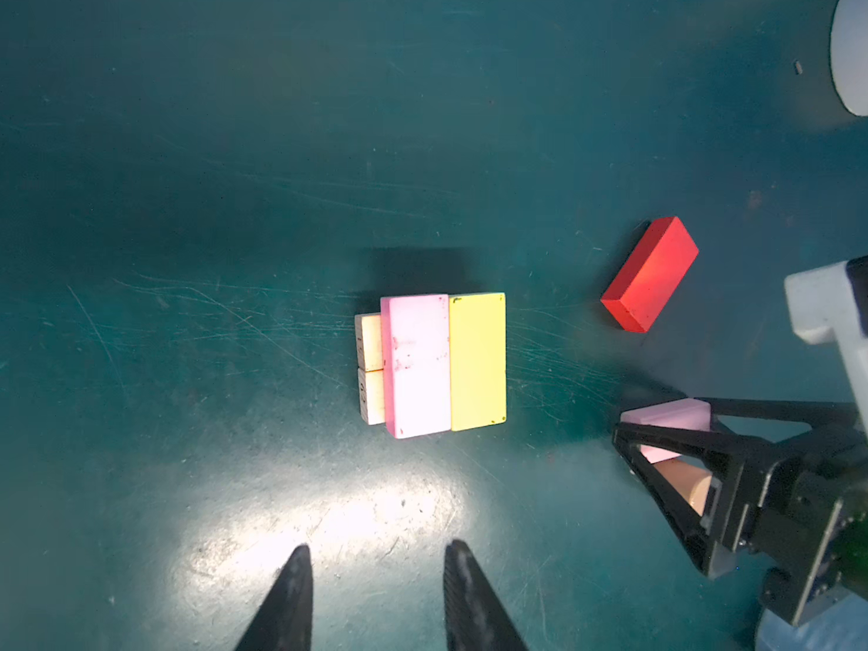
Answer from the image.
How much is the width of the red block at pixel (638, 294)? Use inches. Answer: To fit around the red block at pixel (638, 294), the fingers should spread 1.3 inches.
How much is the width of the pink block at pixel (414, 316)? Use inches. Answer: To fit around the pink block at pixel (414, 316), the fingers should spread 1.2 inches.
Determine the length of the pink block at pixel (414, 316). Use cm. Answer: Judging from the image, the pink block at pixel (414, 316) is about 6.0 centimetres long.
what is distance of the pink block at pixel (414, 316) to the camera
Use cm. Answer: The range from the camera to the pink block at pixel (414, 316) is 17.6 centimetres.
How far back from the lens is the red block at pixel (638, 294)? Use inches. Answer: The red block at pixel (638, 294) has a depth from the camera of 9.1 inches.
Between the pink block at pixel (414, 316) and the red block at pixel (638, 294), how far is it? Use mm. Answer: A string stretched from the red block at pixel (638, 294) to the pink block at pixel (414, 316) would measure 148 millimetres.
